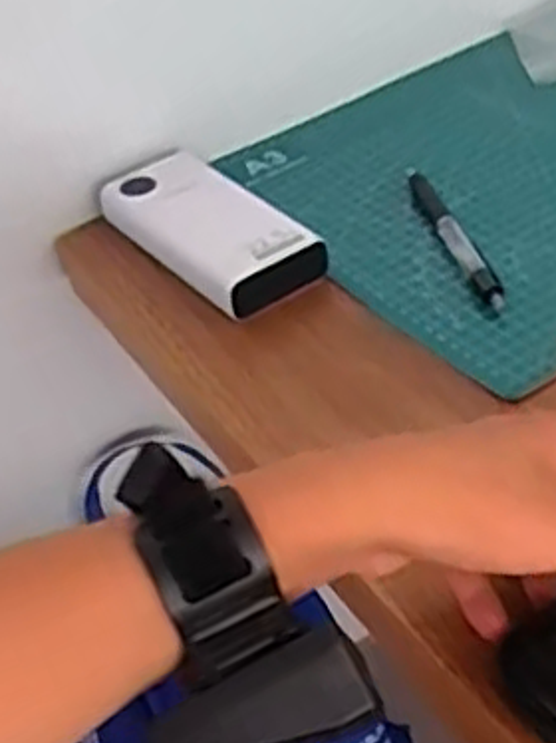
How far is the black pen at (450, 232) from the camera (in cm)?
63.1
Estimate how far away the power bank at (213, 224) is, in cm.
65.5
